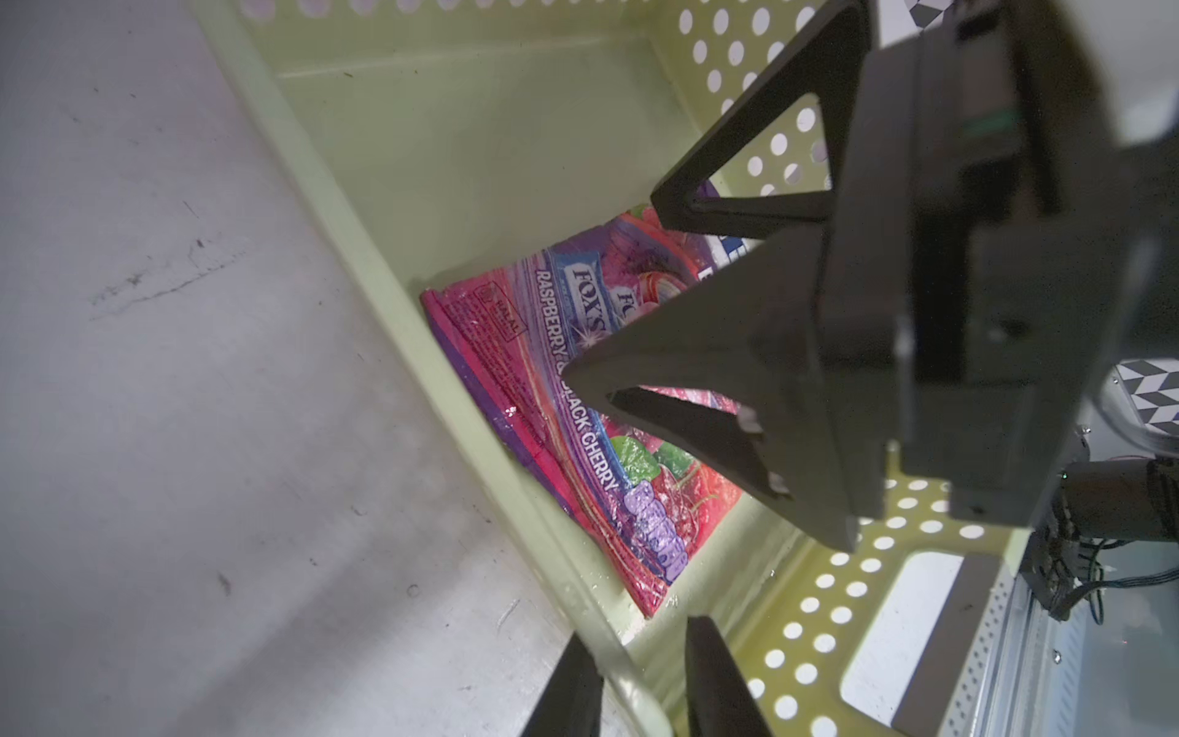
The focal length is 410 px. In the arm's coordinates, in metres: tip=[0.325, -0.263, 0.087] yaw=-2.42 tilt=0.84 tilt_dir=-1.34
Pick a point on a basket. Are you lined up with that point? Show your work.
Basket: at (468, 129)
Spot straight below the gripper: (608, 616)
Offset right in the picture: about -0.038 m
Offset up in the picture: about 0.164 m
Picture right, in the arm's axes = (cos(yaw), sin(yaw)) = (cos(-2.42), sin(-2.42)) = (-0.751, -0.661)
Picture up, in the arm's axes = (-sin(yaw), cos(yaw)) = (0.661, -0.751)
Move = offset right * picture right + offset up * picture up = -0.038 * (-0.751, -0.661) + 0.164 * (0.661, -0.751) = (0.137, -0.098) m
Goal = tip + move = (0.325, -0.263) + (0.137, -0.098) = (0.462, -0.361) m
Distance to move = sqrt(0.137^2 + (-0.098)^2) = 0.168 m
Lined up (within 0.02 m)? 0.168 >= 0.02, so no
